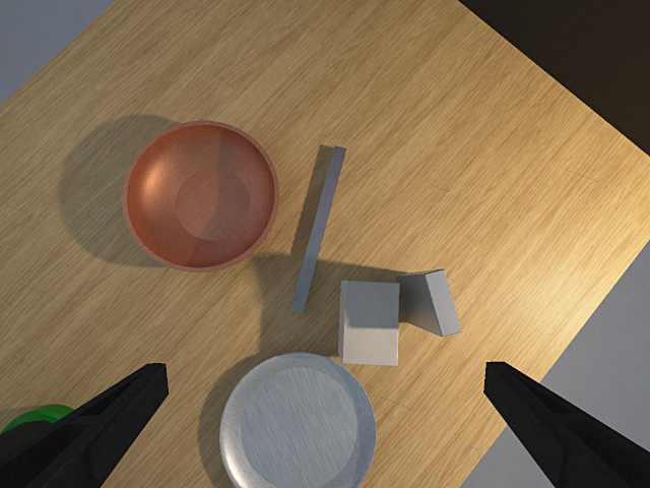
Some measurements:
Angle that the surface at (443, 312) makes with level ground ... 0°
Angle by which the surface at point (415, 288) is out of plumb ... 0°
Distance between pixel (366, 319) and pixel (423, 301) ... 2 in
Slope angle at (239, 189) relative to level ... 0°
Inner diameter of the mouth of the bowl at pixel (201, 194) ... 6 in
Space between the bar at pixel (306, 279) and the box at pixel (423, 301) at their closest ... 4 in
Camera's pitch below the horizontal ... 83°
